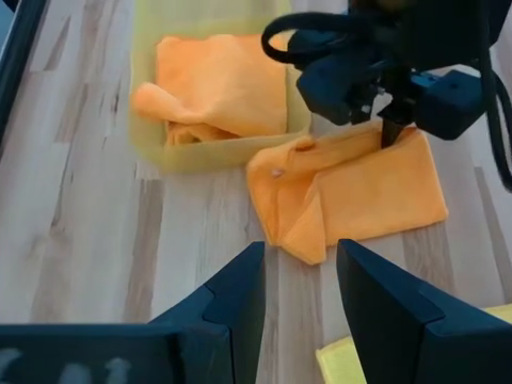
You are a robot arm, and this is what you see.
[request] How far ahead of the fingertips is the cloth at (216, 95), measured along the gripper's pointing direction? [centimeters] Round it. Spell it out.
[reply] Twenty-nine centimetres
[request] my fingertips and the orange towel at (339, 190), less than 18 centimetres apart? Return a boolean.
[reply] False
[request] vertical gripper-frame offset to the cloth at (216, 95)? [centimeters] Round it. Spell it out.
[reply] Three centimetres up
